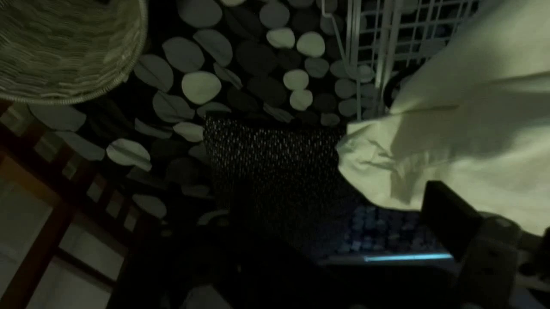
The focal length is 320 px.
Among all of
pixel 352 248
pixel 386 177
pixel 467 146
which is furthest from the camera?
pixel 352 248

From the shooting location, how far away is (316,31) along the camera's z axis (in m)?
0.596

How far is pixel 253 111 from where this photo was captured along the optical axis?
71.6cm

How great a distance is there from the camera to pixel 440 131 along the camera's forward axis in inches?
8.49

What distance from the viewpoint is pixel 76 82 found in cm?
41.4

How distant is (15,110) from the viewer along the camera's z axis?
0.726 metres

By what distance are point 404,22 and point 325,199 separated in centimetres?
43.5

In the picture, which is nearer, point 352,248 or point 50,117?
point 50,117

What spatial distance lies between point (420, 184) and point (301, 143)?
0.469m

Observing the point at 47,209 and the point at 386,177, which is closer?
the point at 386,177

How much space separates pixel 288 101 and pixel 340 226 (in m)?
0.416

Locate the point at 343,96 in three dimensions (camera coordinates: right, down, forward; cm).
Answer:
(14.3, -12.9, 68.8)

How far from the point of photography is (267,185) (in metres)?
0.744

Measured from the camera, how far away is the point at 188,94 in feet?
2.245

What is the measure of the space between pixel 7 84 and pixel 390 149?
0.464m

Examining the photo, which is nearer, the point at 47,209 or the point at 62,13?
the point at 62,13

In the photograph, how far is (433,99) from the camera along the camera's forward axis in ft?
0.735

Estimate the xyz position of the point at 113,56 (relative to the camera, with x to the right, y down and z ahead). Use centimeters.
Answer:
(-21.1, -12.8, 40.6)

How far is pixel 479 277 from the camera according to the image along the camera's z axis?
81 mm

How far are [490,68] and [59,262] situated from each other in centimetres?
109.6

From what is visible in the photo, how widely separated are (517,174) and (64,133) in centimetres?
81.1

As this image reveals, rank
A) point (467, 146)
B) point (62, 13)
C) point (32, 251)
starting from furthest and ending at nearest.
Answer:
point (32, 251) → point (62, 13) → point (467, 146)

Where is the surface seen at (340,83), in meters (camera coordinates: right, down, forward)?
(0.134, -0.152, 0.666)
